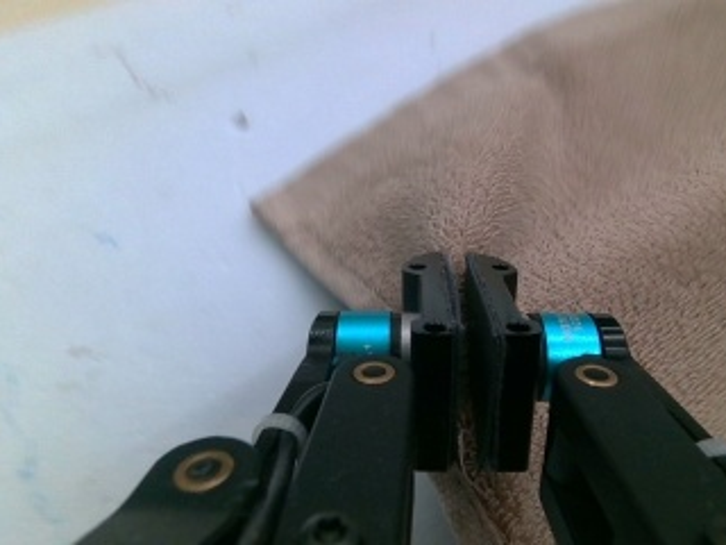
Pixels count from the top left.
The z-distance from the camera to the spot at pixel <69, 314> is 6 inches.
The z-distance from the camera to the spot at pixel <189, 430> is 5 inches.
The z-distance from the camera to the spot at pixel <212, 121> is 7 inches.
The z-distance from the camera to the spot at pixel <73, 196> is 6 inches.
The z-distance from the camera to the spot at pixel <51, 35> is 8 inches.
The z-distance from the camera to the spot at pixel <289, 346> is 5 inches.
